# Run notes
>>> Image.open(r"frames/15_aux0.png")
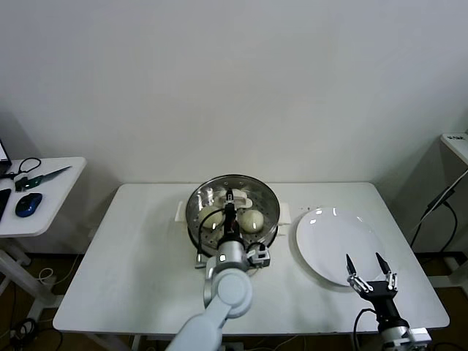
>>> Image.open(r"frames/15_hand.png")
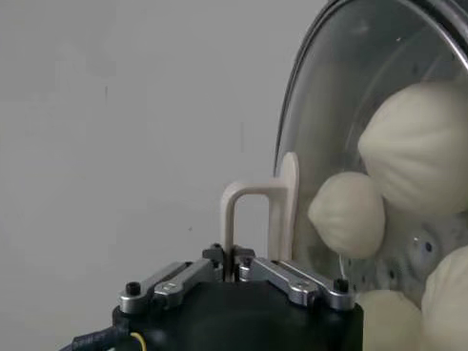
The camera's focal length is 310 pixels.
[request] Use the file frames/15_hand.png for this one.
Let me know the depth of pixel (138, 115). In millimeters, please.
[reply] 490 mm
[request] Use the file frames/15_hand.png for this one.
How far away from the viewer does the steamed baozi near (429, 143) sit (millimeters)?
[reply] 172 mm
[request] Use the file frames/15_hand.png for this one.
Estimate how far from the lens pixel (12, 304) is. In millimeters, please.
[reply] 508 mm
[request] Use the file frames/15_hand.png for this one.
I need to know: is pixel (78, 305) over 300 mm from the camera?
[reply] Yep
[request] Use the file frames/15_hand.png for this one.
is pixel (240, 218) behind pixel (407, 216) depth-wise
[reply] Yep
